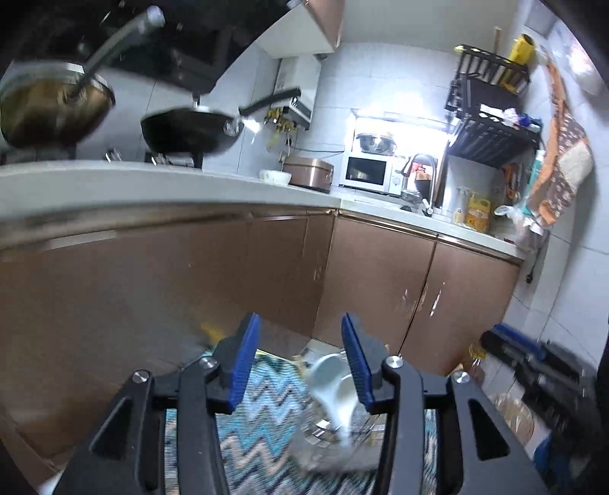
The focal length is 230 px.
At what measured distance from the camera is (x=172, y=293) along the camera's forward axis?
0.324 meters

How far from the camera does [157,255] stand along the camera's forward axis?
285 millimetres

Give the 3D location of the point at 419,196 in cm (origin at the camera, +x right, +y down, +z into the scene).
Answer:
(71.6, -36.5, 125.1)

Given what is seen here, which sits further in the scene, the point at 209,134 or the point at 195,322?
the point at 209,134

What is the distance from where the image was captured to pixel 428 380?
0.218ft

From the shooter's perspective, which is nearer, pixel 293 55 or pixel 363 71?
pixel 293 55

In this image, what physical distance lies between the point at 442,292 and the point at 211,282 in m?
0.907

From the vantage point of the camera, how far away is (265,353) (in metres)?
0.463

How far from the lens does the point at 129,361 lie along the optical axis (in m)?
0.257

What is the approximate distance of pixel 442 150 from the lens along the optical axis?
1.207 meters

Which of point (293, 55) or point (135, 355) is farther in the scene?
point (293, 55)

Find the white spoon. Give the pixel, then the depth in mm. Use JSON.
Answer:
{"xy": [335, 388], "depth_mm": 228}

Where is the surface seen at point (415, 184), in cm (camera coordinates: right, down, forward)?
(71.3, -45.3, 128.5)

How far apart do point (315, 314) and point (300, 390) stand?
756mm

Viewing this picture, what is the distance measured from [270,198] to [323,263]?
0.570 meters

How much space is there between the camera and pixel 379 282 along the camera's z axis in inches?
38.95

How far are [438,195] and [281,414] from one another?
146.1 cm

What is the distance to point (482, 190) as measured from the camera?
1.121 m
